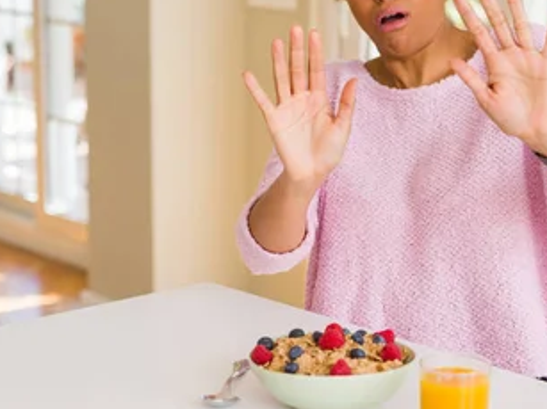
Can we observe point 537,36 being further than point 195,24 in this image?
No

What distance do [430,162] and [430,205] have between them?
0.23ft

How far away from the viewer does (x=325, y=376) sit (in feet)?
4.95

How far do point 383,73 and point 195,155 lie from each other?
231 centimetres

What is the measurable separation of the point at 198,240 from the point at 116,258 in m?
0.30

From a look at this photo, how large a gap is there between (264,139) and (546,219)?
8.16 feet

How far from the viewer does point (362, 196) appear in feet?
6.99

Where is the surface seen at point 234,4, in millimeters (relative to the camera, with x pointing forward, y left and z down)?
(4495, 129, -658)

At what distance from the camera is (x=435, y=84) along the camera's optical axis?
2.14 metres

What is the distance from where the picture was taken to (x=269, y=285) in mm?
4507

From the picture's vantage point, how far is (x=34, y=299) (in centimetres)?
501

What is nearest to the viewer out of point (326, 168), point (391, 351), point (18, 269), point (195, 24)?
point (391, 351)

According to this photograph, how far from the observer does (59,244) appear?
5.59m

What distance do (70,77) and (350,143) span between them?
3575 millimetres

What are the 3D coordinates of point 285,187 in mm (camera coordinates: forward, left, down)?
(1961, -18, -24)

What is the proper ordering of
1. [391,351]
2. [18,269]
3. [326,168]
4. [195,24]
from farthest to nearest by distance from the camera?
[18,269] → [195,24] → [326,168] → [391,351]

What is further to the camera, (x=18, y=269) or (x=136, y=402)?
(x=18, y=269)

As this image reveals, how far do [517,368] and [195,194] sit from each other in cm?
256

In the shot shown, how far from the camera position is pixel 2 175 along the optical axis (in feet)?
20.3

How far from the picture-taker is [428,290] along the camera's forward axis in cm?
207

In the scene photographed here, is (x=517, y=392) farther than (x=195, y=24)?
No

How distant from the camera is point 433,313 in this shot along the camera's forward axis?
2.07 meters

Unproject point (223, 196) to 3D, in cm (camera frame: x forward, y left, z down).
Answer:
(456, 17, -3)
